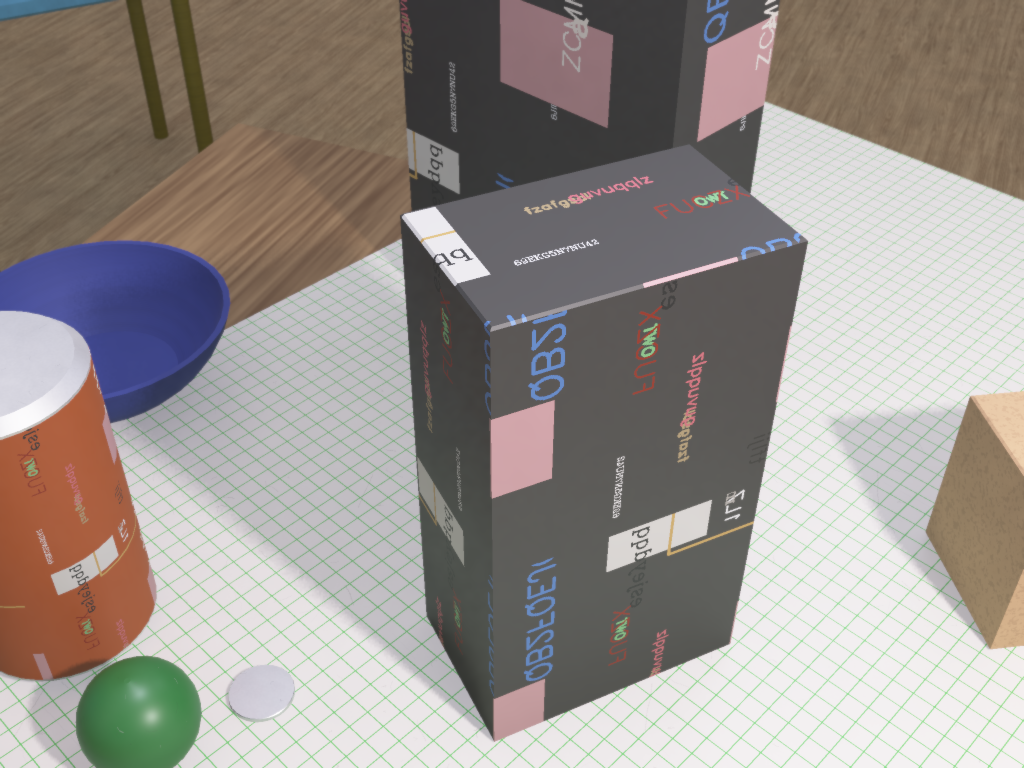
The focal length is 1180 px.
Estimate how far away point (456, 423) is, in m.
0.342
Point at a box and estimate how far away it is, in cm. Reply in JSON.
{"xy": [592, 422], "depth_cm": 33.1}
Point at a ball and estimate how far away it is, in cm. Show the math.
Position in the image: (138, 715)
Endpoints: (76, 712), (201, 712)
Size in the image = 201 − 76 = 125 px
Real size ≈ 3.9 cm
Depth = focal length × real size ÷ size in the image = 1180 × 3.9 ÷ 125 = 36.8 cm
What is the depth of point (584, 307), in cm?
30.3
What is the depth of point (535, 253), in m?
0.319
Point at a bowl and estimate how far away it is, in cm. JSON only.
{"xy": [128, 314], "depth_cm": 58.2}
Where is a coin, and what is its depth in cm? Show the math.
Position in the image: (261, 693)
Endpoints: (229, 693), (294, 693)
Size in the image = 294 − 229 = 65 px
Real size ≈ 2.3 cm
Depth = focal length × real size ÷ size in the image = 1180 × 2.3 ÷ 65 = 41.8 cm
